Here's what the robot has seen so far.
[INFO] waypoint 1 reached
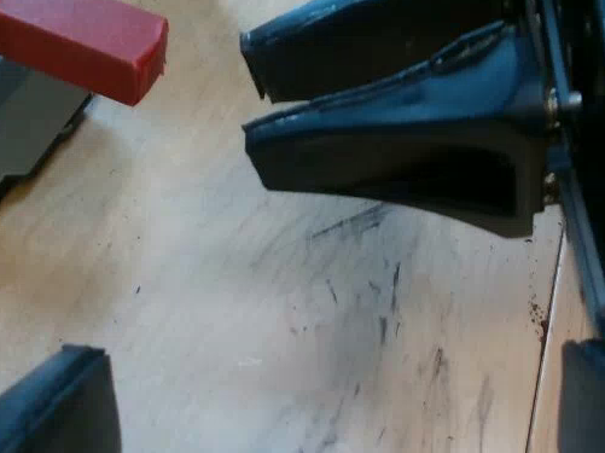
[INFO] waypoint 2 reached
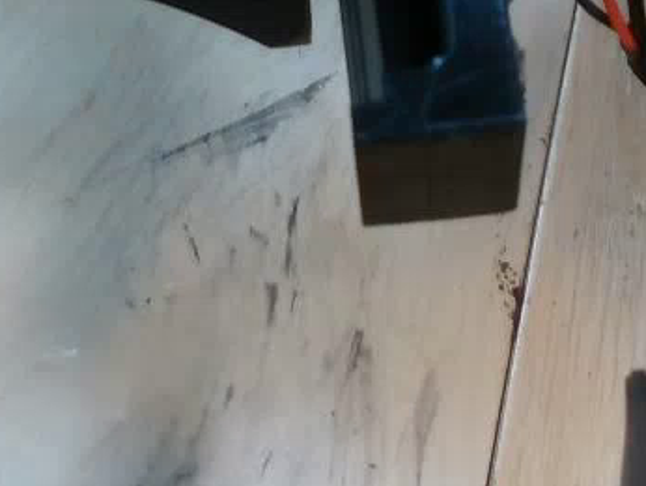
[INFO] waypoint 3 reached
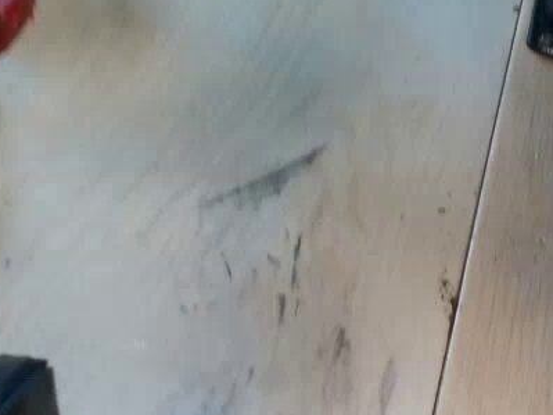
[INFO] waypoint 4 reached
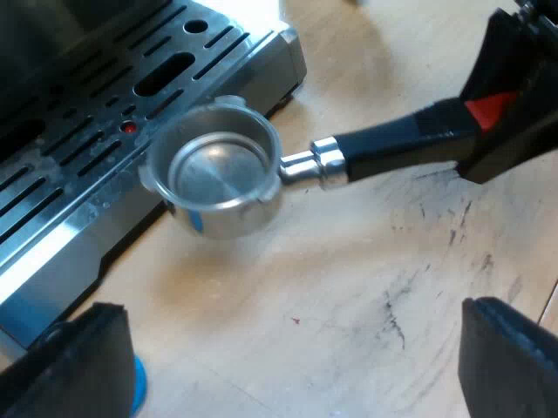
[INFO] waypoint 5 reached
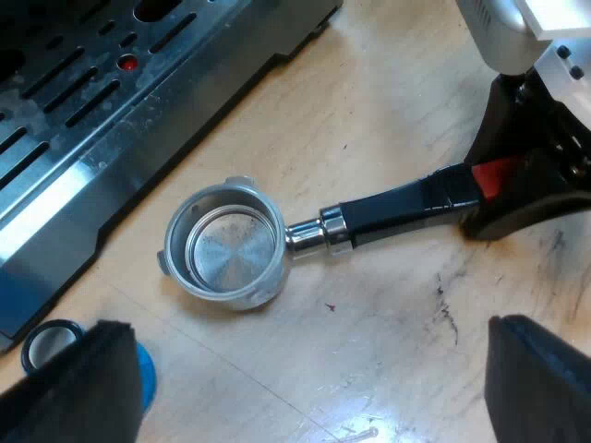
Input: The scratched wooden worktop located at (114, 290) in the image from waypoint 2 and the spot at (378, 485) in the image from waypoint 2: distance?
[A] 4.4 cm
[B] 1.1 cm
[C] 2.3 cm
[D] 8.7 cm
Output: [D] 8.7 cm
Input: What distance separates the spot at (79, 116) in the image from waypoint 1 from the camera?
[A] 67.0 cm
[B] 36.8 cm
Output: [B] 36.8 cm
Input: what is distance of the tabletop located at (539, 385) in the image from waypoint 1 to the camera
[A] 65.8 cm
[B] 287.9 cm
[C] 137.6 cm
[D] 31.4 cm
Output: [D] 31.4 cm
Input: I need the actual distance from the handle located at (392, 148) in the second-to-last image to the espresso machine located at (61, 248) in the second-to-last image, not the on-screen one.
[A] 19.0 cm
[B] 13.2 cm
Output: [A] 19.0 cm
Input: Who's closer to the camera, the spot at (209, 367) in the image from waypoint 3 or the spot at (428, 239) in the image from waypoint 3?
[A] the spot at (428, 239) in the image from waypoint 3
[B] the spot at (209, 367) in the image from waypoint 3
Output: [B] the spot at (209, 367) in the image from waypoint 3
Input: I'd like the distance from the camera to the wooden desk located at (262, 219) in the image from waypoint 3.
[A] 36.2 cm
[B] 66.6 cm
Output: [A] 36.2 cm
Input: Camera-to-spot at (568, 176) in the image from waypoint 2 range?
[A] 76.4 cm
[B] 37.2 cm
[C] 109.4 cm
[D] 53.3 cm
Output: [B] 37.2 cm
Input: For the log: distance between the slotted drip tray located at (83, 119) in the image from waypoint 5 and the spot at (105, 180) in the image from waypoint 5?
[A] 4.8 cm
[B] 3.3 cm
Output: [B] 3.3 cm
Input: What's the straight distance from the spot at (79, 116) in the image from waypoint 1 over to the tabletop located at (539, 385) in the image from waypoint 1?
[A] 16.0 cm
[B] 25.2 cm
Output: [B] 25.2 cm
